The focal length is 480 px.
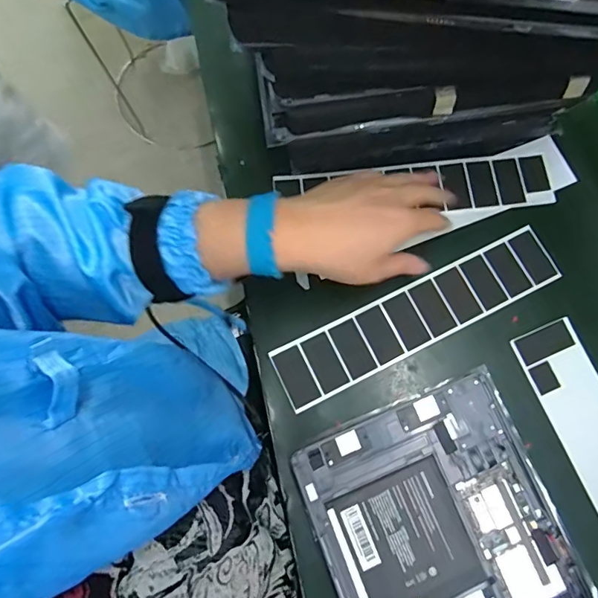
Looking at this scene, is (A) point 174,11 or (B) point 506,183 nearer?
(B) point 506,183

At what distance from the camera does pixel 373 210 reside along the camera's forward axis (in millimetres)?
337

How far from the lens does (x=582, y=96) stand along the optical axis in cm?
34.2

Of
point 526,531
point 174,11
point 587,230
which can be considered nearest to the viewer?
point 526,531

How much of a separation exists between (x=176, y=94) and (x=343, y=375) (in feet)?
4.02

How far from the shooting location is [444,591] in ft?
1.09

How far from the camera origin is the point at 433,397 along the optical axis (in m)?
0.37

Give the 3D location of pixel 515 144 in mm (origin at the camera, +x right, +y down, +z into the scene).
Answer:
(217, -153, 446)

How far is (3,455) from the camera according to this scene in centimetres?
21.6

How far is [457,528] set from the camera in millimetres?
344

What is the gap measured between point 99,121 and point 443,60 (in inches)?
53.20

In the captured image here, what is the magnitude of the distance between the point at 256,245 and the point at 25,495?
0.18m

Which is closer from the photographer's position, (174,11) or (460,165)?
(460,165)

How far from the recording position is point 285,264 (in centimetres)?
33.1

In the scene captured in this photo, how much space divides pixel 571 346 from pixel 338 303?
209 mm

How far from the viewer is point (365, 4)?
9.86 inches

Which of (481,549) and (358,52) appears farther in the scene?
(481,549)

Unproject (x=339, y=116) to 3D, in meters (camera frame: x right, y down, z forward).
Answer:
(0.033, -0.136, 0.353)

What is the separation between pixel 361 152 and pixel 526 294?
0.20 meters

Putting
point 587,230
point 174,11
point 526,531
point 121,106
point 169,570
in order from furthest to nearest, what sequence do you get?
point 121,106
point 174,11
point 587,230
point 526,531
point 169,570

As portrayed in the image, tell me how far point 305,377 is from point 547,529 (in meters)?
0.22

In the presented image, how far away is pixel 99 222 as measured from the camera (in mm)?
325

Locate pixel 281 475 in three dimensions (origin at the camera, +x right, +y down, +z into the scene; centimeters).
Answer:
(-1.0, 14.2, 39.1)
